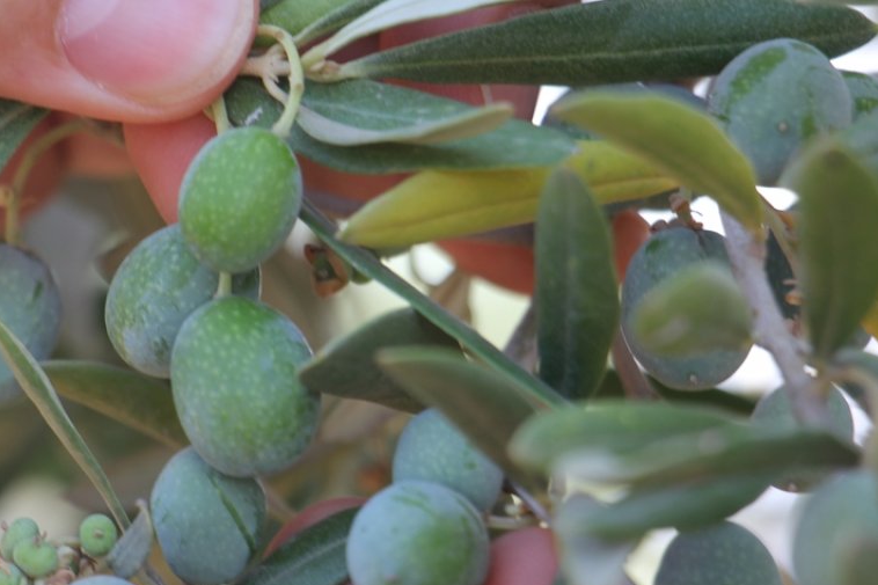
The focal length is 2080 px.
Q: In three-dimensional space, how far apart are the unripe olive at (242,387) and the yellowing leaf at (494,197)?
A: Best guess: 2.9 cm.
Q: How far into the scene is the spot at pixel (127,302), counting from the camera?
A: About 19.7 cm from the camera.
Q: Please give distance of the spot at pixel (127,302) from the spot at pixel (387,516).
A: 3.6 cm or so.
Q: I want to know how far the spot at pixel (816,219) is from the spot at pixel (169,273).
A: Close to 6.0 cm.
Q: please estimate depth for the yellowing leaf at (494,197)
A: It's 18.9 cm away.
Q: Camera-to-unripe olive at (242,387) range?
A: Around 18.4 cm.
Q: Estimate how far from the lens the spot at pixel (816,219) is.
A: It's about 16.5 cm away.
